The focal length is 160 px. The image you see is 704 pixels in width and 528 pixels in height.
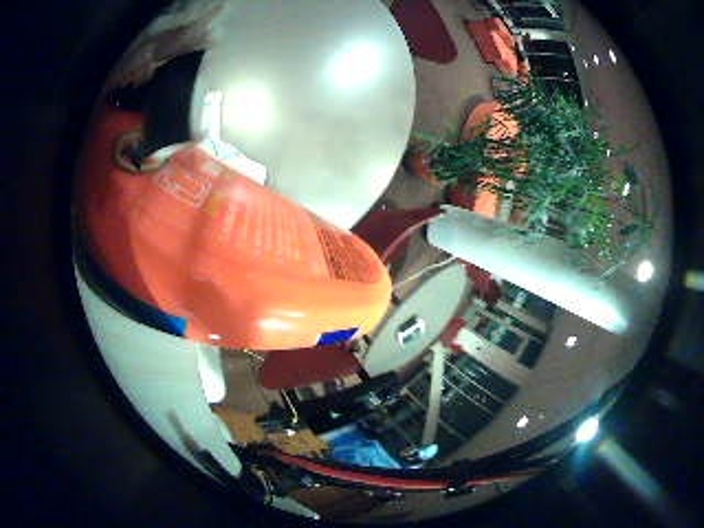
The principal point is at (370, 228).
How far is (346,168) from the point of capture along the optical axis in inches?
15.21

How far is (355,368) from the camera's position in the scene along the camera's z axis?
0.630 meters

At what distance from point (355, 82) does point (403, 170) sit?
4.121 ft

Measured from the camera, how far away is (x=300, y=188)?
13.42 inches

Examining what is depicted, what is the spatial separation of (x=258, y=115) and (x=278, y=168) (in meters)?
0.119

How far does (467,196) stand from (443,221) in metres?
0.469

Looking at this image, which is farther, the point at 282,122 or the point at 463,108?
the point at 463,108

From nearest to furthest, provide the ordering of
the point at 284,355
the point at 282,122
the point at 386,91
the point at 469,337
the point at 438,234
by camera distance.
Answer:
1. the point at 282,122
2. the point at 386,91
3. the point at 284,355
4. the point at 438,234
5. the point at 469,337

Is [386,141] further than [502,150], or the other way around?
[502,150]

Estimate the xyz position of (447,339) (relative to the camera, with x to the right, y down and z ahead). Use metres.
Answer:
(1.125, 1.783, 2.050)

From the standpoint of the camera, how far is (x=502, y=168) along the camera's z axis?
3.073 ft

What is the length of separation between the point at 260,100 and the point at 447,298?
130.0 centimetres

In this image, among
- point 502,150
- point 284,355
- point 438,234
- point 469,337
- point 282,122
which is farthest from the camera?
point 469,337

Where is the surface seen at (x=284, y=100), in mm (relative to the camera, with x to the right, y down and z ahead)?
(-183, -252, 266)

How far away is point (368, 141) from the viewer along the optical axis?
398 millimetres

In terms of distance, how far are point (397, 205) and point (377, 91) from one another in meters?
1.258

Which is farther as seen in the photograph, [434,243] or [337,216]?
[434,243]

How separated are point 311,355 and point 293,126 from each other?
84.2 cm

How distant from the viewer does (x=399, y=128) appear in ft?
1.429

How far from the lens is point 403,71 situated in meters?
0.388

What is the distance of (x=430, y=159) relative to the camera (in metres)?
1.183

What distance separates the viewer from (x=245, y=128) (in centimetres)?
24.2

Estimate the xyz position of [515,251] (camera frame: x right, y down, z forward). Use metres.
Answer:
(1.144, 0.238, 1.061)
